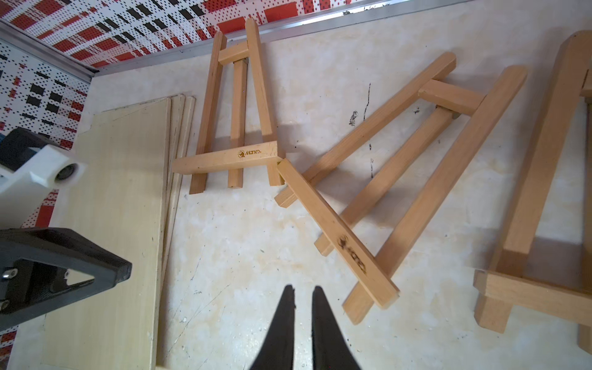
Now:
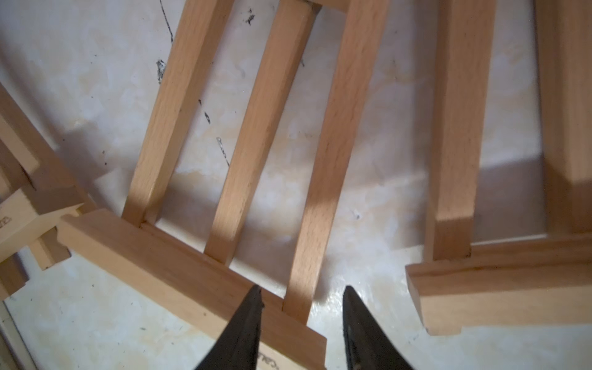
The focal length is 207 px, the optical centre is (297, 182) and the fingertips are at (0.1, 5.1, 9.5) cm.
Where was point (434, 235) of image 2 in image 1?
[500, 257]
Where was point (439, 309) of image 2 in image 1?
[497, 285]
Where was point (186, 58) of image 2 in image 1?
[379, 116]
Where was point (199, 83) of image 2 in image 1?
[376, 129]
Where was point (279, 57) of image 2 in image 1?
[425, 132]
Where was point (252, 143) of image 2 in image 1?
[394, 167]
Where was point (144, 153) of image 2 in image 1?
[336, 150]
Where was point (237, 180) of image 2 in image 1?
[379, 183]
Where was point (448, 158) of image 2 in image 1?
[519, 215]
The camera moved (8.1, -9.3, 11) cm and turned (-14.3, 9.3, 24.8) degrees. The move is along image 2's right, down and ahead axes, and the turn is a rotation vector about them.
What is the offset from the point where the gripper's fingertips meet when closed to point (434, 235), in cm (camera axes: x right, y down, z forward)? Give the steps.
In image 1: (500, 257)
Lens distortion: small
Corrected for the turn = (500, 257) rotated by (14.3, -9.3, -24.8) degrees = (443, 126)
Parallax in y = 126 - 235 = -109 px
Pixels from centre = 126 - 182 = -56 px
Depth = (focal length * move down - pixels from centre * move ahead) / parallax = (207 * (-9.3) - (-56) * 11) / (-109) = (-1925.1 - (-616)) / (-109) = -1309.1 / (-109) = 12.0 cm
Right of the camera ≈ 7.9 cm
Down from the camera ≈ 2.9 cm
Offset = (right, down, depth) - fingertips = (7.9, 2.9, 12.0) - (0.1, 5.1, 9.5) = (7.8, -2.2, 2.5) cm
Is that point where the fingertips would close? no
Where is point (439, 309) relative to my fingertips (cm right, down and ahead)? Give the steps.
In image 1: (497, 285)
Lens distortion: small
Corrected for the turn = (497, 285) rotated by (14.3, -9.3, -24.8) degrees = (445, 150)
Parallax in y = 150 - 309 = -159 px
Pixels from centre = 150 - 182 = -32 px
Depth = (focal length * move down - pixels from centre * move ahead) / parallax = (207 * (-9.3) - (-32) * 11) / (-159) = (-1925.1 - (-352)) / (-159) = -1573.1 / (-159) = 9.9 cm
Right of the camera ≈ 6.8 cm
Down from the camera ≈ 5.7 cm
Offset = (right, down, depth) - fingertips = (6.8, 5.7, 9.9) - (0.1, 5.1, 9.5) = (6.7, 0.6, 0.4) cm
Is that point where the fingertips would close? no
